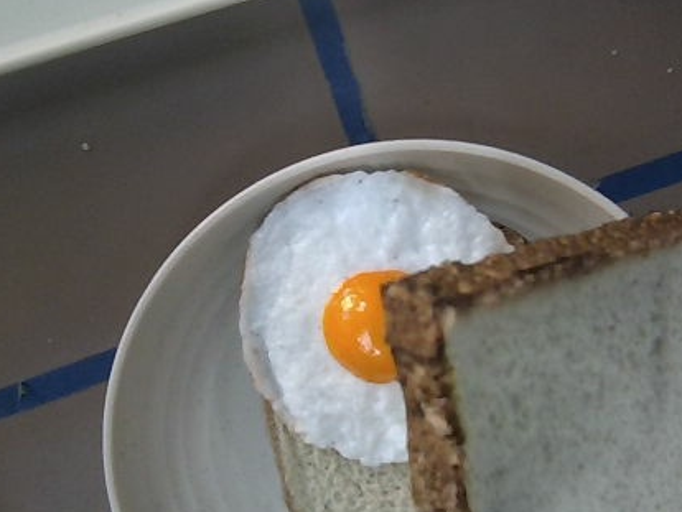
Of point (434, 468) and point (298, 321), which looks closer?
point (434, 468)

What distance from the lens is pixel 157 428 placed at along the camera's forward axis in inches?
9.91

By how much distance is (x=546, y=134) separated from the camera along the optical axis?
0.823 feet

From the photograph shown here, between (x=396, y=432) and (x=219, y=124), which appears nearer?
(x=396, y=432)

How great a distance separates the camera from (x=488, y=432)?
0.486 feet

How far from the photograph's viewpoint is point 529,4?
24.7 cm

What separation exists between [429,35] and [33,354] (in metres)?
0.171

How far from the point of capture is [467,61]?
0.250 m

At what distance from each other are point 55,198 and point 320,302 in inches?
3.86

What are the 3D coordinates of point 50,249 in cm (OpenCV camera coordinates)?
(-9.6, -0.2, 26.5)

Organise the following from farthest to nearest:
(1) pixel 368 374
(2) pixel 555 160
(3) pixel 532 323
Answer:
(2) pixel 555 160, (1) pixel 368 374, (3) pixel 532 323

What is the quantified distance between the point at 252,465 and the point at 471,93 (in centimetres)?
14.6

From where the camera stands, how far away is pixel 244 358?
0.843 feet

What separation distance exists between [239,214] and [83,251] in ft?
0.210

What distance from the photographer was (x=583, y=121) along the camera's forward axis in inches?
9.83

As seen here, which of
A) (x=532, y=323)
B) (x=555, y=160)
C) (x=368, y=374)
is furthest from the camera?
(x=555, y=160)

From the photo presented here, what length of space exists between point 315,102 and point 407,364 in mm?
128

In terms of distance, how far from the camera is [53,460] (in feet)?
0.899

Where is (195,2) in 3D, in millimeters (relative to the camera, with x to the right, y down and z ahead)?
(-45, -78, 246)

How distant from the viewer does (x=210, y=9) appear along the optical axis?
24.7cm

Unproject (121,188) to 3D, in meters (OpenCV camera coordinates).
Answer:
(-0.072, -0.022, 0.261)

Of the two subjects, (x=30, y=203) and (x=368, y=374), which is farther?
(x=30, y=203)

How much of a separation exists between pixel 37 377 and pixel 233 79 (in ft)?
0.399
